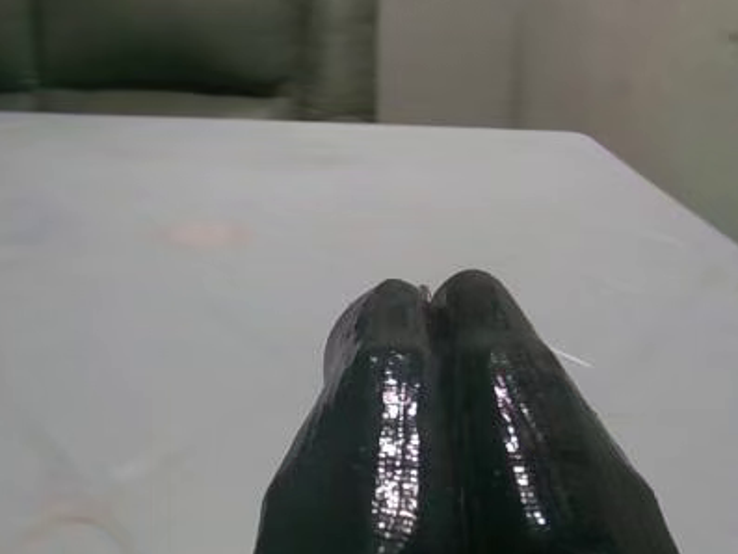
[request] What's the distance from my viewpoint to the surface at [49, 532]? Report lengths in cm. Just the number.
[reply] 24.3
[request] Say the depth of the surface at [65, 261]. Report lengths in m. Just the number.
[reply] 0.455
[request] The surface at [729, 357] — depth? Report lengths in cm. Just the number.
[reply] 38.0
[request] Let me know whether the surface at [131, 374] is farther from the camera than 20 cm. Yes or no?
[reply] yes
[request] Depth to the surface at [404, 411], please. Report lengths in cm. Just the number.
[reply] 6.9
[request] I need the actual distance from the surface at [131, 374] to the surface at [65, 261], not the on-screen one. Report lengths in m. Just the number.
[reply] 0.147
